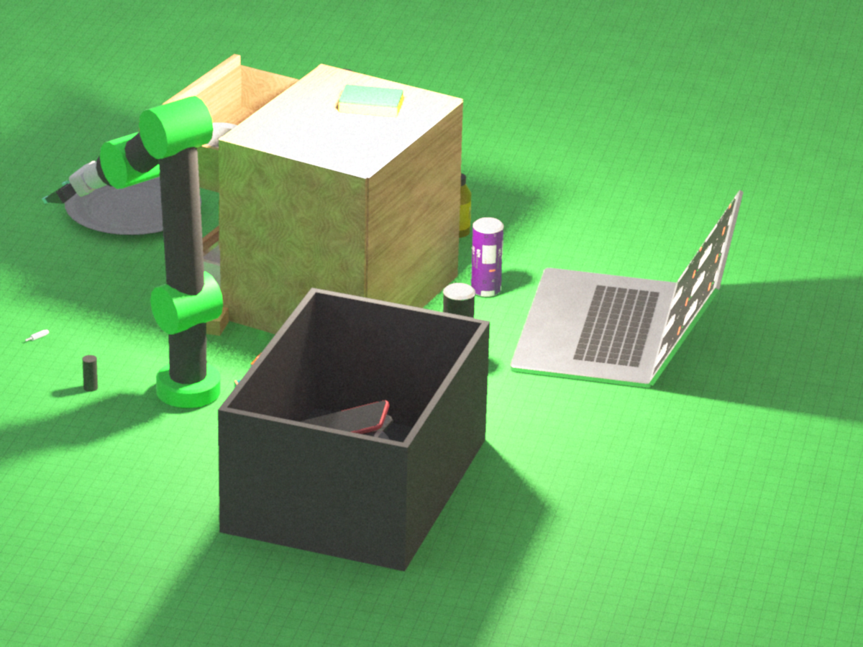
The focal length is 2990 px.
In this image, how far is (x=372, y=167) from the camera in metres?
4.90

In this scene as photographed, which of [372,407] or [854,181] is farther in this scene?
[854,181]

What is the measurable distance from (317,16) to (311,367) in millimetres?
1593

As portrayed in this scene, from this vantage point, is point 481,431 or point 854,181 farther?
point 854,181

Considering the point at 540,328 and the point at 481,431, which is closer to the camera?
the point at 481,431

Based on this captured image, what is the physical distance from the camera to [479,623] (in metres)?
4.38

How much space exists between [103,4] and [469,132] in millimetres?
954

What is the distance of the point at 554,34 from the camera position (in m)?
6.21

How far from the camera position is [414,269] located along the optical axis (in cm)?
512.3

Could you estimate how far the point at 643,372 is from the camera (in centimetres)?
499.9

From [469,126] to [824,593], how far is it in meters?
1.65

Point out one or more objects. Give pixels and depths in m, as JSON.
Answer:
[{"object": "laptop", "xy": [620, 317], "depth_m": 5.158}, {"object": "can", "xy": [487, 257], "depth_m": 5.188}]

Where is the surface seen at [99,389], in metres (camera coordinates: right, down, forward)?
(-0.547, 0.110, 4.931)

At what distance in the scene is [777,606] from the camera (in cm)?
444.0

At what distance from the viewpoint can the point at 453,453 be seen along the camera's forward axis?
182.89 inches

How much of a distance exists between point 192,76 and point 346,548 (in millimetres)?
1733

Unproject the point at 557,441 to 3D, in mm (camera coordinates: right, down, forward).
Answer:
(204, 191, 4825)

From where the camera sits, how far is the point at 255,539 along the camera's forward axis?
14.957 ft
